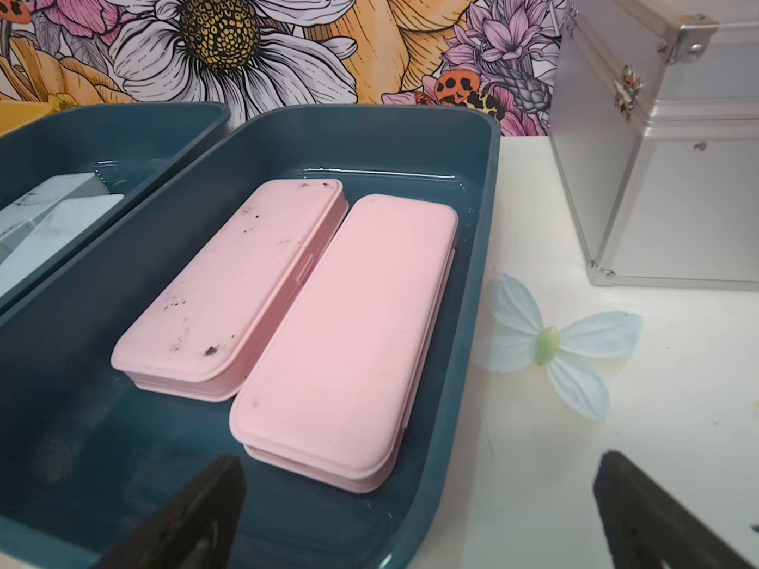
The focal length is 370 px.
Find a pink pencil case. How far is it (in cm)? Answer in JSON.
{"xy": [189, 349], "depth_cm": 21.7}
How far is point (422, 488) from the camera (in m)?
0.125
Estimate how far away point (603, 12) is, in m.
0.268
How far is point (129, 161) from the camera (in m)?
0.460
